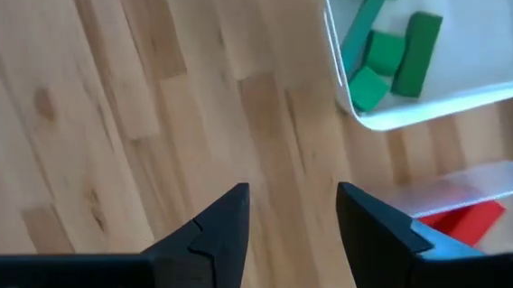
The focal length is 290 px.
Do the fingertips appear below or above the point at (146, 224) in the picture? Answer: above
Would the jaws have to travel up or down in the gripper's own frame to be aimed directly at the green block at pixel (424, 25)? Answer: up
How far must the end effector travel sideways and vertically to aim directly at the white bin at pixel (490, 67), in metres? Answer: 0.208 right, 0.027 up
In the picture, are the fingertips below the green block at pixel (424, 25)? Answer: yes
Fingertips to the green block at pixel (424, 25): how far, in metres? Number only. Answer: 0.241
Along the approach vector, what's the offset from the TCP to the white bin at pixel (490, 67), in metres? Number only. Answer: 0.199
